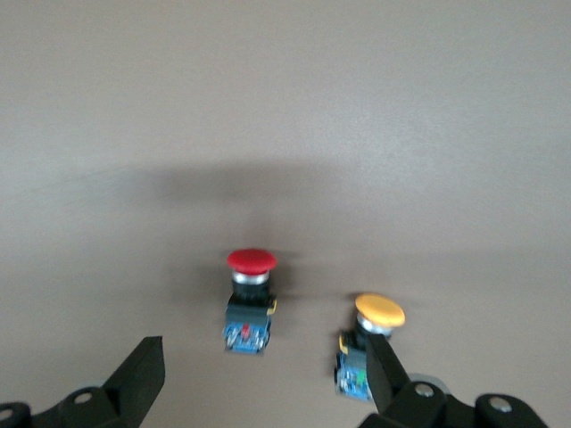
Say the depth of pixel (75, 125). 0.277 m
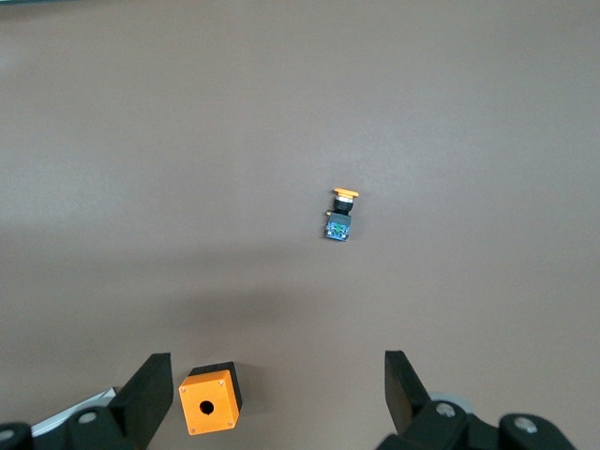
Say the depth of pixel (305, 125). 0.566 m
